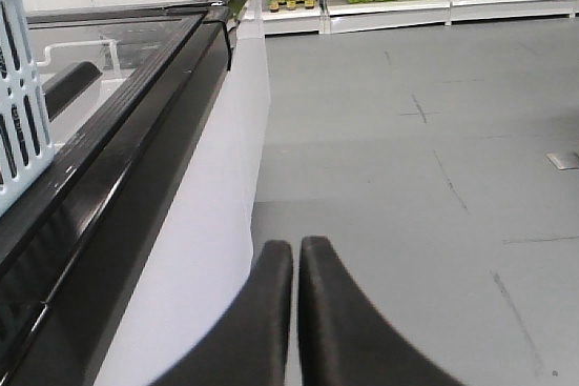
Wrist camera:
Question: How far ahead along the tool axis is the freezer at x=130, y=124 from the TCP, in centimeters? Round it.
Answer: 34 centimeters

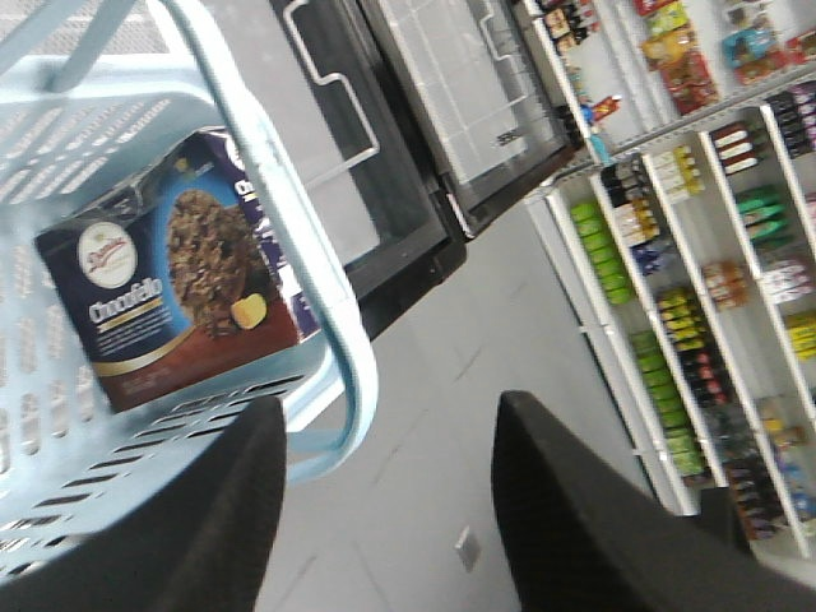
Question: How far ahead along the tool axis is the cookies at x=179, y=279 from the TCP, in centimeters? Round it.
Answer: 22 centimeters

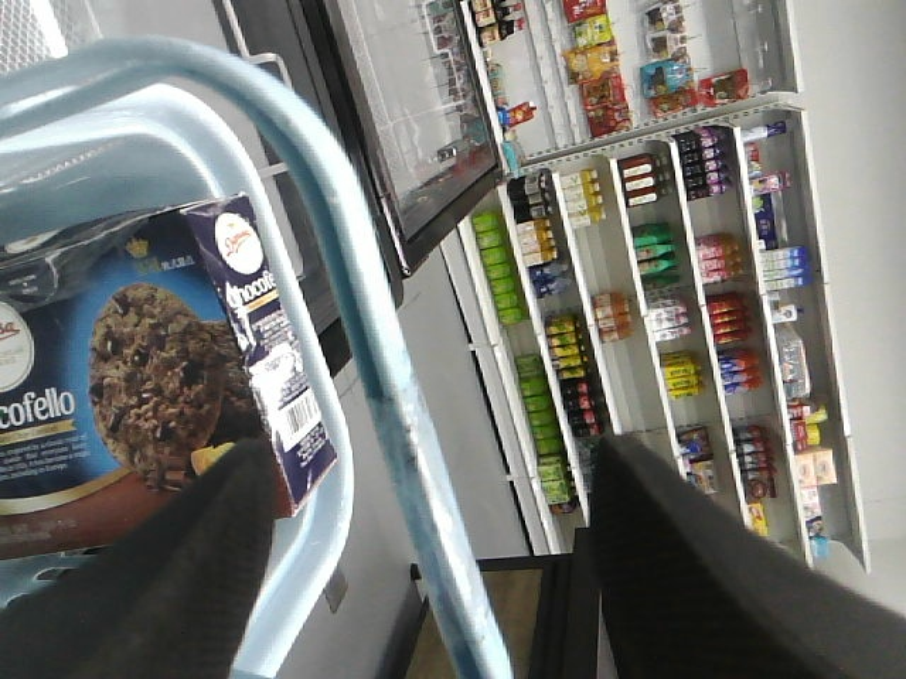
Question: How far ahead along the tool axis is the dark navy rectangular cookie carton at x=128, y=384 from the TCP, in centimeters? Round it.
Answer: 14 centimeters

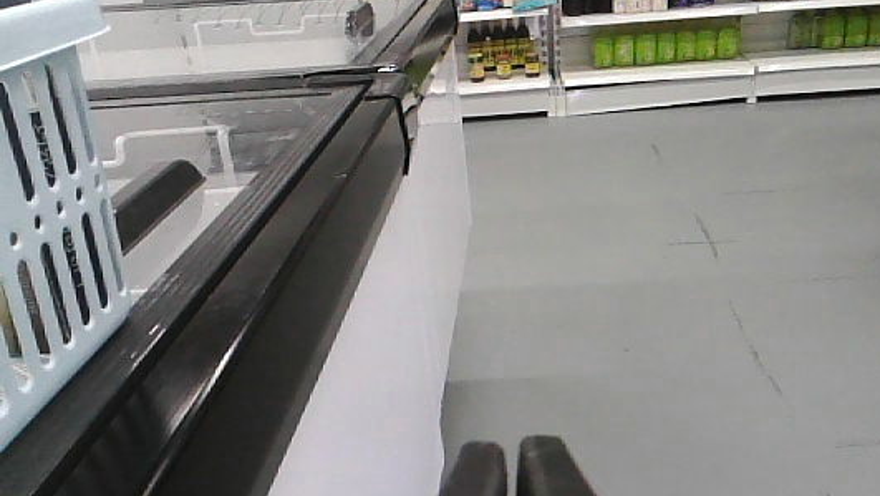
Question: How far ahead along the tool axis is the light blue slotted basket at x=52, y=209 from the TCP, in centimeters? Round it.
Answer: 22 centimeters

